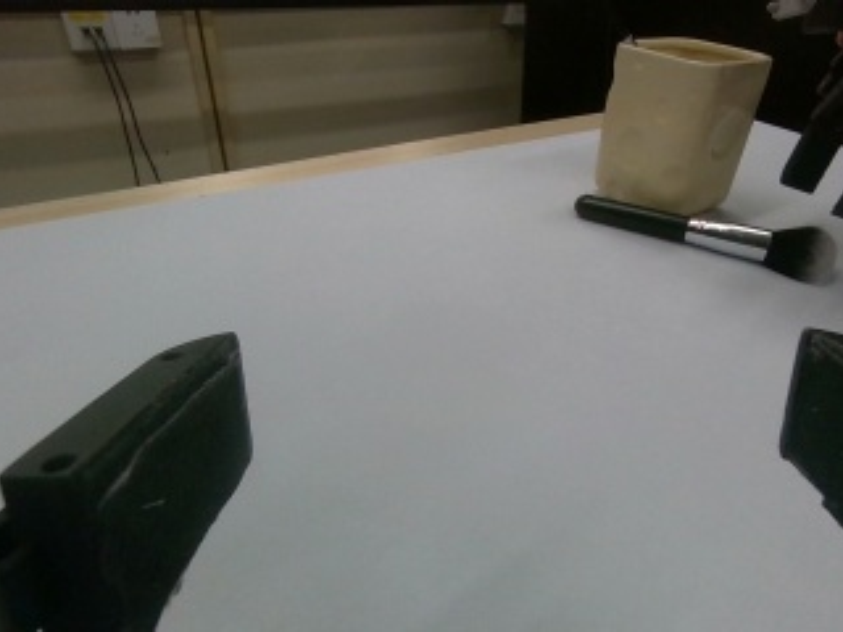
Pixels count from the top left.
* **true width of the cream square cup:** 0.10 m
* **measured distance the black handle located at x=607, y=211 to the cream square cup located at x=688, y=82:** 0.09 m
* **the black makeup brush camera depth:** 0.35 m
